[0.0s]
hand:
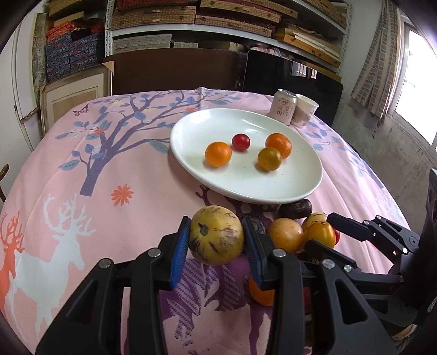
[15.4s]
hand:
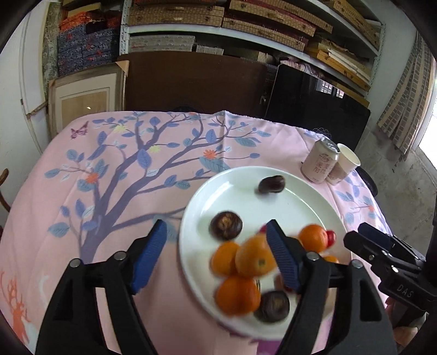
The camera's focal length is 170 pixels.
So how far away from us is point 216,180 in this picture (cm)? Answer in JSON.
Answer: {"value_cm": 23.8}
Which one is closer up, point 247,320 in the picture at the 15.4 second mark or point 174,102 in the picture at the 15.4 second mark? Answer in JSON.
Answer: {"value": "point 247,320 in the picture at the 15.4 second mark"}
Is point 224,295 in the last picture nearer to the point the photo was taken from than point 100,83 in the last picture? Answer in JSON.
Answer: {"value": true}
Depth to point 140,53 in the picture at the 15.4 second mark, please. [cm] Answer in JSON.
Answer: {"value_cm": 68.3}
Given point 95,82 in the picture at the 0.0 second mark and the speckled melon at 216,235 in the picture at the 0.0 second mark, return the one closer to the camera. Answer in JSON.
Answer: {"value": "speckled melon at 216,235 in the picture at the 0.0 second mark"}
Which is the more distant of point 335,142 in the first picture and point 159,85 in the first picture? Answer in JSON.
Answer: {"value": "point 159,85 in the first picture"}
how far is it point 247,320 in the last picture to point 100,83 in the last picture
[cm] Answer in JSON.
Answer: {"value_cm": 115.5}
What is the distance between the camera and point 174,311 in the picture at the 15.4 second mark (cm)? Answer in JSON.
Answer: {"value_cm": 13.7}
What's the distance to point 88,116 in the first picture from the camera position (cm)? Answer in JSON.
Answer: {"value_cm": 34.0}
